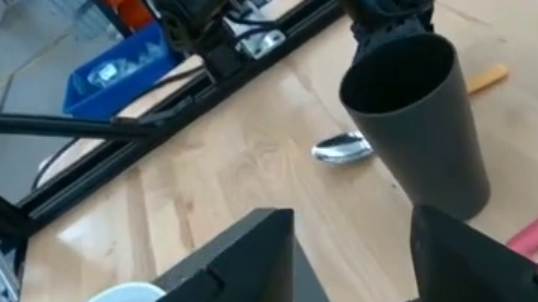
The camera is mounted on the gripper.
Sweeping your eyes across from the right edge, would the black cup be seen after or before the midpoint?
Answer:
Before
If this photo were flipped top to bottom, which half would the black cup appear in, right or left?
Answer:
Right
